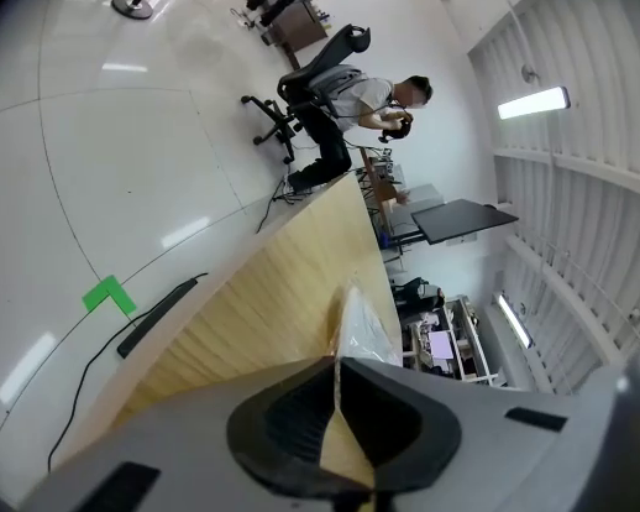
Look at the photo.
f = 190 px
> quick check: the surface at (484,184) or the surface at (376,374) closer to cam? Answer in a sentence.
Of the surface at (484,184) and the surface at (376,374), the lower depth value goes to the surface at (376,374).
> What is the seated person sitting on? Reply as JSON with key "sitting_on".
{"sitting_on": "office chair"}
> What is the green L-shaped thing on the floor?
Green tape corner marking
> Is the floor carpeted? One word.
No
